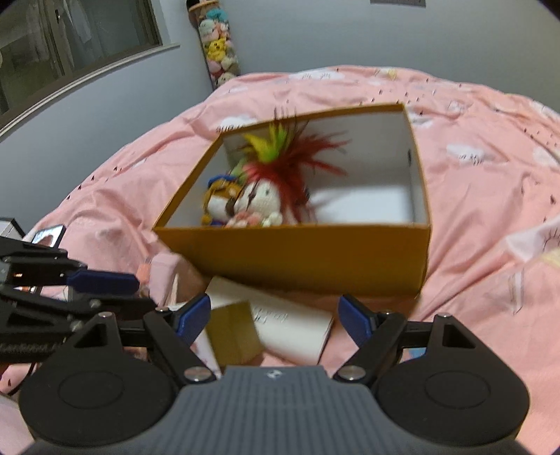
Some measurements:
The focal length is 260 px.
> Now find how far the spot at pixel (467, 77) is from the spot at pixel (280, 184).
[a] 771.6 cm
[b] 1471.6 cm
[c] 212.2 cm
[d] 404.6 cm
[c] 212.2 cm
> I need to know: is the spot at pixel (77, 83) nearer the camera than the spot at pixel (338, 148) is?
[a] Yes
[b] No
[b] No
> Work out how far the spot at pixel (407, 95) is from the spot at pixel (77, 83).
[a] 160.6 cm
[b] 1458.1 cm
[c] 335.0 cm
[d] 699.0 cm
[a] 160.6 cm
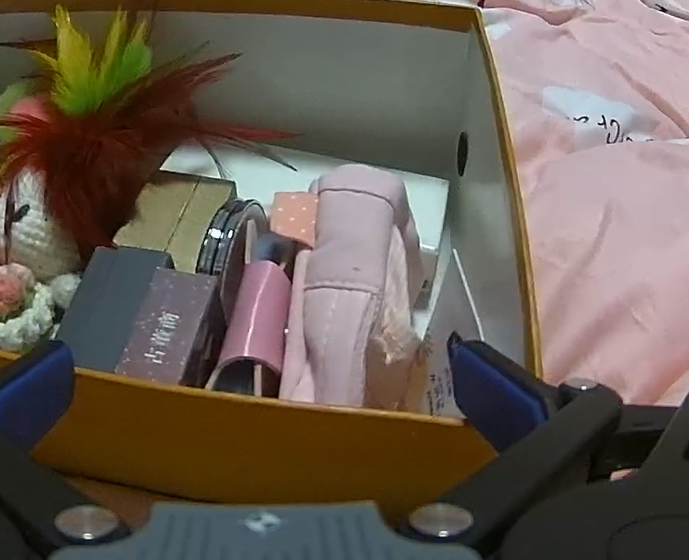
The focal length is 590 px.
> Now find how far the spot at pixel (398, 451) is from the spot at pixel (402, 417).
1.5 cm
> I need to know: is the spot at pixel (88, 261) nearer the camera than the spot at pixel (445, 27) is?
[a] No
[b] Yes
[b] Yes
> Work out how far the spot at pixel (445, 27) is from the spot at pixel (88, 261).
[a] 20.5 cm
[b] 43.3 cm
[a] 20.5 cm
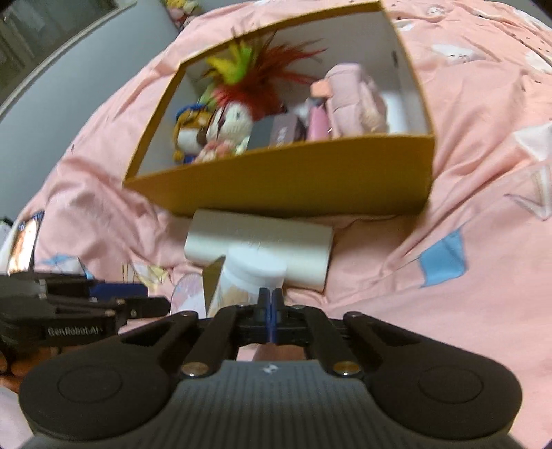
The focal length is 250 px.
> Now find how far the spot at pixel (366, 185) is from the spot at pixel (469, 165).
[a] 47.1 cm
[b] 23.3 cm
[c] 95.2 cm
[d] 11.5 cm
[d] 11.5 cm
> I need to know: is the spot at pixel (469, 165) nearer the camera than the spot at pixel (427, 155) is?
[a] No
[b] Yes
[a] No
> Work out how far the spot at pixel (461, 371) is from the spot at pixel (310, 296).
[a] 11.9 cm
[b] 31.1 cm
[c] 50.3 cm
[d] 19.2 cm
[d] 19.2 cm
